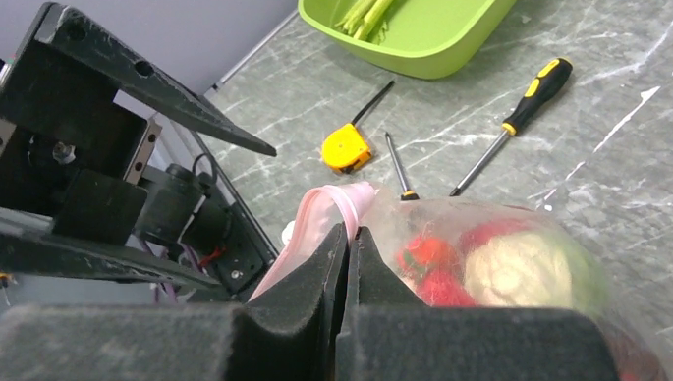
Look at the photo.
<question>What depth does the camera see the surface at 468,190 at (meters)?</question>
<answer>Roughly 0.47 m from the viewpoint.</answer>
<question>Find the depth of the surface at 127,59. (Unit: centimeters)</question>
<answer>I'd estimate 22 cm.</answer>
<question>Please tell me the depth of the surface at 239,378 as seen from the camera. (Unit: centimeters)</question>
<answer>That's 4 cm.</answer>
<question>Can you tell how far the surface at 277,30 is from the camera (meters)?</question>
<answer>About 0.73 m.</answer>
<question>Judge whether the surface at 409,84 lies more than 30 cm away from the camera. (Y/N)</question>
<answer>Y</answer>
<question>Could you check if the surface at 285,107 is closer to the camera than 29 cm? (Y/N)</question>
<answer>N</answer>
